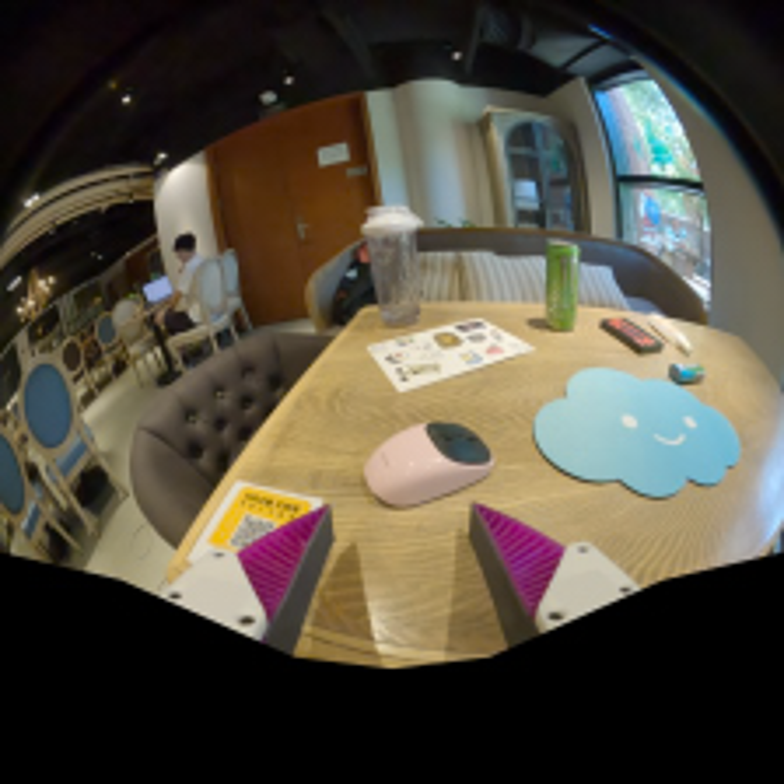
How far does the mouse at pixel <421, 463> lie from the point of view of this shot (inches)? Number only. 8.9
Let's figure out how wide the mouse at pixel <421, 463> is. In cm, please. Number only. 5.8
